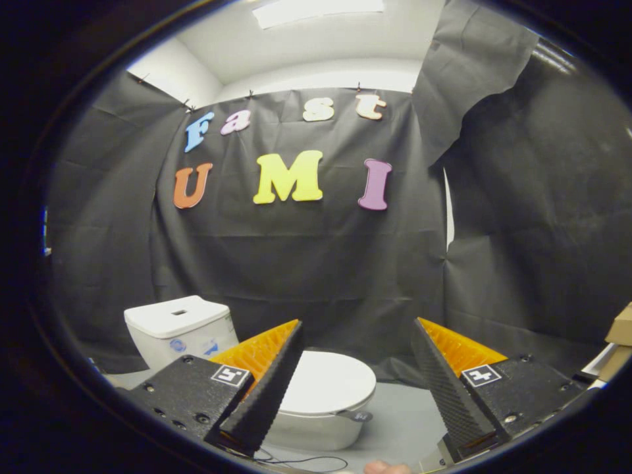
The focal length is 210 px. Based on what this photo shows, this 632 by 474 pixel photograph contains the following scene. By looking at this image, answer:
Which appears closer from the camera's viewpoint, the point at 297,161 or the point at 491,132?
the point at 491,132

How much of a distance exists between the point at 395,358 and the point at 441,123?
4.603 feet

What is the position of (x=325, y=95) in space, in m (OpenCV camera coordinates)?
(-0.005, -1.070, 1.105)

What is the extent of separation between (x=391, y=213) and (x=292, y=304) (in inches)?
29.73

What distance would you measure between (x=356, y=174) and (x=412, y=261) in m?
0.59

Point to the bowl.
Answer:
(313, 429)

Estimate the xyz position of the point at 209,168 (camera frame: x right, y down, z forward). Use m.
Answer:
(-0.722, -0.497, 1.182)

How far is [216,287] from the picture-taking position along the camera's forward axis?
116.8cm

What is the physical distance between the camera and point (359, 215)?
1.05 meters

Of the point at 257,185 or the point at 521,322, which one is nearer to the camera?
the point at 521,322

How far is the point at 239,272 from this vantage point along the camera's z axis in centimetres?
114.1

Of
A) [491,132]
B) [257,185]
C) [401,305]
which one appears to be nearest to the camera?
[491,132]

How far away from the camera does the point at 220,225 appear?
3.801 ft

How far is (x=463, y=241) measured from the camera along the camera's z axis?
74.5 centimetres

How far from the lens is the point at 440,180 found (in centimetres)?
88.6

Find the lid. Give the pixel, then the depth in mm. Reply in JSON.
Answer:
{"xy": [327, 382], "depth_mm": 461}

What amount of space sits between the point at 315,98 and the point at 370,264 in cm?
125.2

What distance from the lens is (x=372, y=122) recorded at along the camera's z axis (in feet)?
3.46

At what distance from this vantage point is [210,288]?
1175 millimetres
